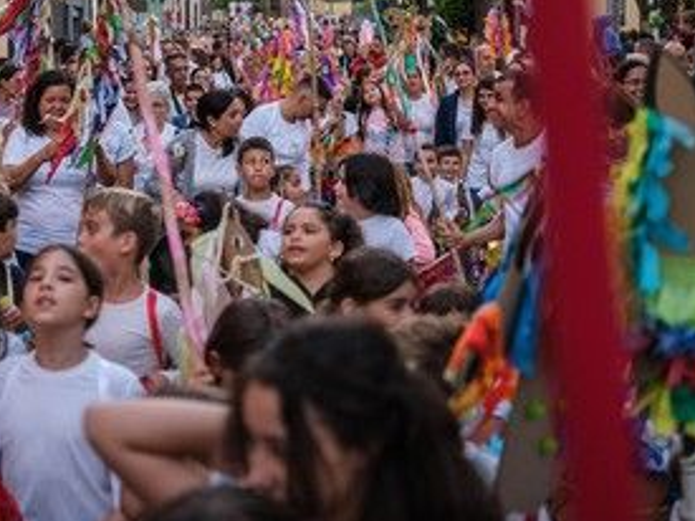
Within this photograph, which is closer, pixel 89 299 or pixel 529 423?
pixel 529 423

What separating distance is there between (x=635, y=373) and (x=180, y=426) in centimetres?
74

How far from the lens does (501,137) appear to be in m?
10.0

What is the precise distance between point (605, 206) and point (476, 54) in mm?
15928

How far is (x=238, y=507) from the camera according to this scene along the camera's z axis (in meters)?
2.26

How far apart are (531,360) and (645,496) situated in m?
0.96

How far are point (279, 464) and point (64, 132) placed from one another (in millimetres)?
5432

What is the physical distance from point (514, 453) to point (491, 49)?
1341 cm

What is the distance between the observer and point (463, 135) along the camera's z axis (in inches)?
489

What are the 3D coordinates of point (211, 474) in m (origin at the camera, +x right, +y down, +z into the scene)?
(-0.22, 0.35, 2.85)

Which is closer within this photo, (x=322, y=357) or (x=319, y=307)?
(x=322, y=357)

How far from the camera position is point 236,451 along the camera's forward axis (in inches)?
101

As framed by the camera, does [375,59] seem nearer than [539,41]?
No

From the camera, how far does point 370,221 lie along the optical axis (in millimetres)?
6795

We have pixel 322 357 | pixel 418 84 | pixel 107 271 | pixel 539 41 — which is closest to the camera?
pixel 539 41

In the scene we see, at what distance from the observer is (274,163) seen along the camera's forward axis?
836 centimetres

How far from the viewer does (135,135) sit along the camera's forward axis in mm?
8602

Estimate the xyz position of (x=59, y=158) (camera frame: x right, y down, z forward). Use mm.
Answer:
(-1285, -455, 7673)

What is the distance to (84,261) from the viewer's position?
14.4 feet

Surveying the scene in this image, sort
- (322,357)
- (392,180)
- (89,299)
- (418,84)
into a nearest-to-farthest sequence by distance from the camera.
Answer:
(322,357) → (89,299) → (392,180) → (418,84)

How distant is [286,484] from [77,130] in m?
5.51

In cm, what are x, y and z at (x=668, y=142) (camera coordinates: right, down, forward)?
(51, -19, 277)

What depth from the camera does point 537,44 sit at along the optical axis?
4.30ft
